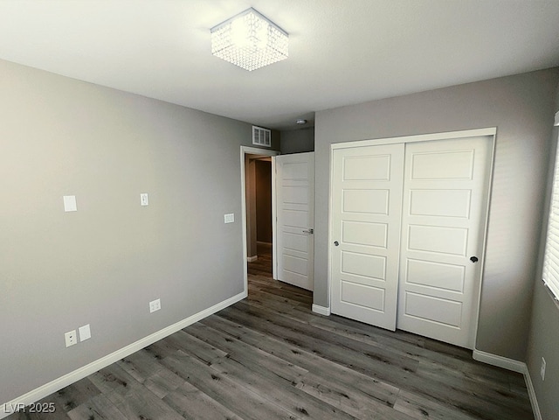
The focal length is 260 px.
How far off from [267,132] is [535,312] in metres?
3.62

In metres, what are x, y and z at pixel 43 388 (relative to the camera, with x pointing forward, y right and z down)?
(2.01, -1.81, 1.36)

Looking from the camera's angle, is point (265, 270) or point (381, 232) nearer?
point (381, 232)

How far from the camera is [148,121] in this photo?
260 centimetres

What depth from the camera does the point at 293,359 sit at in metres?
2.46

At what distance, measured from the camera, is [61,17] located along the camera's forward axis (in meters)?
1.36

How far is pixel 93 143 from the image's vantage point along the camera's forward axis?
2238 mm

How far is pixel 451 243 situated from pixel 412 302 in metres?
0.75

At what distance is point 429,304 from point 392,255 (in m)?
0.60

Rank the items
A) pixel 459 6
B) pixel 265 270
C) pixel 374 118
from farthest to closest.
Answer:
pixel 265 270 > pixel 374 118 > pixel 459 6

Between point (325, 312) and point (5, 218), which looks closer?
point (5, 218)

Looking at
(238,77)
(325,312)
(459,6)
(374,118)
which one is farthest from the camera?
(325,312)

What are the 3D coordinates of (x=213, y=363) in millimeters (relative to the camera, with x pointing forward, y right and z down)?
(2398, -601, 1397)

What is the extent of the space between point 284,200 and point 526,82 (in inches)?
117

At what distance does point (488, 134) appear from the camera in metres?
2.25

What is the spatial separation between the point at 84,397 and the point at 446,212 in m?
3.45

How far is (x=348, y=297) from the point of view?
3172 millimetres

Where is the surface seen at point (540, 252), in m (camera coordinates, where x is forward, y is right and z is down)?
(2.07, 2.05, 0.33)

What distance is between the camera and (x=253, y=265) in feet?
17.5

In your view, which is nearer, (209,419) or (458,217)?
(209,419)

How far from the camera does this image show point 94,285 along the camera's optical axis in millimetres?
2293

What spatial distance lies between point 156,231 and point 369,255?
7.62ft

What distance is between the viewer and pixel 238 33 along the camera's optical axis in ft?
4.73
